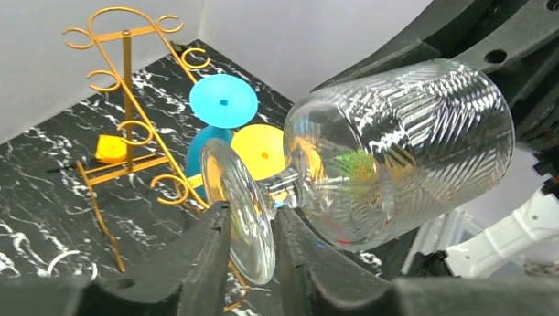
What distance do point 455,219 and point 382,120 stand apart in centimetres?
89.6

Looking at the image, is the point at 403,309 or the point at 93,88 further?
the point at 93,88

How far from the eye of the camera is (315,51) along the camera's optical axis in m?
0.911

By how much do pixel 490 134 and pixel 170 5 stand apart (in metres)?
0.880

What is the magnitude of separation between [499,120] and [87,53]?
2.557 feet

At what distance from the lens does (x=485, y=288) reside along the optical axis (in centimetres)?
3.5

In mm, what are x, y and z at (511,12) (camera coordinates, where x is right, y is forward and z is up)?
(114, 200, 72)

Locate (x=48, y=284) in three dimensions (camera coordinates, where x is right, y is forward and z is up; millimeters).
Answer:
(-20, 33, -11)

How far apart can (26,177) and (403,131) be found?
715mm

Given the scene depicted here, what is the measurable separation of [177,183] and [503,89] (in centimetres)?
64.5

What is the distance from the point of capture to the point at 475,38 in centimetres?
20.5

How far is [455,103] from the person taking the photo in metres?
0.152

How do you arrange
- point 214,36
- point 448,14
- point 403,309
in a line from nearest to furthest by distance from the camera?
point 403,309
point 448,14
point 214,36

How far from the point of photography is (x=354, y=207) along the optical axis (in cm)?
14.7

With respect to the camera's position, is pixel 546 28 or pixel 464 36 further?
pixel 464 36

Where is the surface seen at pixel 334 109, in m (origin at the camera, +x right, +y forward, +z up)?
(0.020, 0.145, 0.018)

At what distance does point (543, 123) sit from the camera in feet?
0.787

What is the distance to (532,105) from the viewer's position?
0.202 meters

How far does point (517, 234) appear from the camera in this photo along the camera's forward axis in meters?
0.576

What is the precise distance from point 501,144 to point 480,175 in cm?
1.4

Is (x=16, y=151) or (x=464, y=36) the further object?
(x=16, y=151)

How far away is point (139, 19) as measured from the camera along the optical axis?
838 mm

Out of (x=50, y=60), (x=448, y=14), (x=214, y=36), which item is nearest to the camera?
(x=448, y=14)
